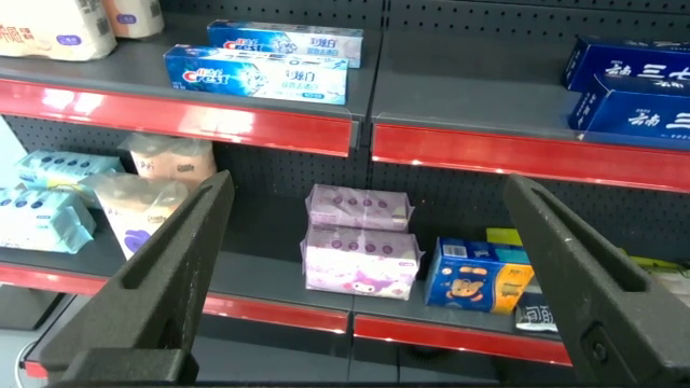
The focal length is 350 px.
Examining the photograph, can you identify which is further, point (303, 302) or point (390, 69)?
point (303, 302)

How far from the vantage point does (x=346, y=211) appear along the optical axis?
702mm

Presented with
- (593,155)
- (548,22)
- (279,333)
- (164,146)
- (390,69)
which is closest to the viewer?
(593,155)

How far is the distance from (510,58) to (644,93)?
8.57 inches

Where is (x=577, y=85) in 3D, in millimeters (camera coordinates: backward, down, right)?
(-435, -148, 297)

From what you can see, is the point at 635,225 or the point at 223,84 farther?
the point at 635,225

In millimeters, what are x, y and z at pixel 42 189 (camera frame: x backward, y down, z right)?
(-738, -30, -631)

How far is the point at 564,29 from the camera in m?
0.538

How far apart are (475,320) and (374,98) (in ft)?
1.500

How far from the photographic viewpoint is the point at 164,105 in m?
0.384

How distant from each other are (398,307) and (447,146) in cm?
38.1

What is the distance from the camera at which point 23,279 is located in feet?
2.337

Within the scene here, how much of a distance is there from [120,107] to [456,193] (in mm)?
637

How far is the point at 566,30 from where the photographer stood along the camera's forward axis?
53.9 centimetres

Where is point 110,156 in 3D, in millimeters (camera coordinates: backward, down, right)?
(-795, -105, -527)

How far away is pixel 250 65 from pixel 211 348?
866mm

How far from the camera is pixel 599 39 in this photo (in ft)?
1.381

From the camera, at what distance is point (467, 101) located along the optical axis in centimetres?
40.7

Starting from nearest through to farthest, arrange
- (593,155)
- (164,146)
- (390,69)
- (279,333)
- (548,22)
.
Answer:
(593,155) → (390,69) → (548,22) → (164,146) → (279,333)

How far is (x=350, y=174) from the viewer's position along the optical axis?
0.785 metres

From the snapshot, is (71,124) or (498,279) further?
(71,124)

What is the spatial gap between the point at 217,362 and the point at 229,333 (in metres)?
0.080

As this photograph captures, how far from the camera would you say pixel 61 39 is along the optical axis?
42.8 cm
